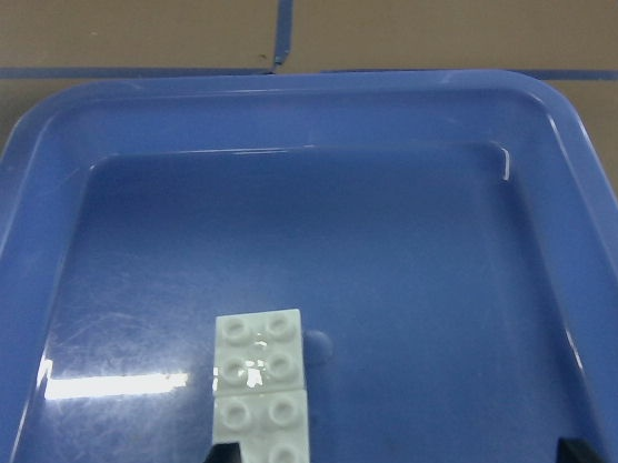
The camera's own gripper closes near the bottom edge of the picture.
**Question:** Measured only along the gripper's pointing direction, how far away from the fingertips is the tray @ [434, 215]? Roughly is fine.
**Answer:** 10cm.

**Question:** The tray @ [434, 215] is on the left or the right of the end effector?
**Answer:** Right.

